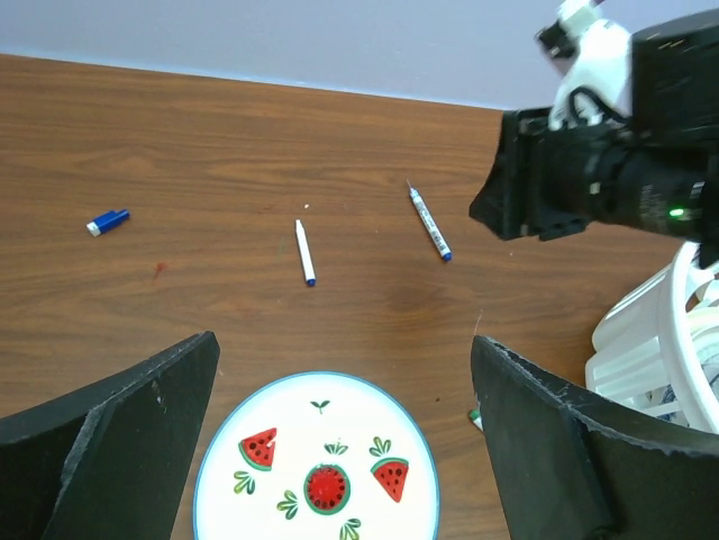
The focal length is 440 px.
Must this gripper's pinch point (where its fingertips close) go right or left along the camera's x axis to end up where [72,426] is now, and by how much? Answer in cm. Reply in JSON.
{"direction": "left", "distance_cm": 4.3}

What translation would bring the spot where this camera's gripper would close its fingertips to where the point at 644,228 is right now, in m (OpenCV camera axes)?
(0.180, -0.052, 0.121)

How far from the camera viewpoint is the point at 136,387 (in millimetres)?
96

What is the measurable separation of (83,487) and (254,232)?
1.403ft

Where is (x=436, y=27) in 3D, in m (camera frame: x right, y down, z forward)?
(0.092, -0.323, 0.571)

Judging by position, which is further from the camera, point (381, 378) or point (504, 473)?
point (381, 378)

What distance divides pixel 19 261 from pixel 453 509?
47.1 cm

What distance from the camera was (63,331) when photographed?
39.4 cm

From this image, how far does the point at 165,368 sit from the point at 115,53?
1.944 feet

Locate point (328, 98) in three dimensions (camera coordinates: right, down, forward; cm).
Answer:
(-5.4, -24.9, 62.1)

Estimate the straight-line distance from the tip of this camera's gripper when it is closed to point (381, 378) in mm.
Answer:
309

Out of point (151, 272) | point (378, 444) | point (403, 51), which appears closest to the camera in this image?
point (378, 444)

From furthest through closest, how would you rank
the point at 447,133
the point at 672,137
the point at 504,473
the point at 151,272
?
1. the point at 447,133
2. the point at 151,272
3. the point at 672,137
4. the point at 504,473

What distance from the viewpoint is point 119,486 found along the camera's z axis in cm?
8.9

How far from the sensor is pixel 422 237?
0.543m

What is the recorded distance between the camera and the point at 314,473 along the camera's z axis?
0.382m

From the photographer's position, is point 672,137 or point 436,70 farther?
point 436,70

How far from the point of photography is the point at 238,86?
1.936 ft

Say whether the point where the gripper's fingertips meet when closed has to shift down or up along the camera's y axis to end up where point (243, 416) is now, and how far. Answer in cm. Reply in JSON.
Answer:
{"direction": "down", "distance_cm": 10.1}

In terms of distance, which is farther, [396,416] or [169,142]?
[169,142]

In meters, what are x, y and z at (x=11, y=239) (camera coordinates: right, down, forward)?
(-0.345, -0.034, 0.421)

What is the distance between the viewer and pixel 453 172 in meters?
0.611

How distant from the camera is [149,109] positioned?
53.5 cm

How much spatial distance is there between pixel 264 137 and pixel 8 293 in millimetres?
319

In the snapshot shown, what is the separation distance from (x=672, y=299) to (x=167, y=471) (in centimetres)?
41.1

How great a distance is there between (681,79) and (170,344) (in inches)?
16.80

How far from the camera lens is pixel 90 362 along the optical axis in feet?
1.270
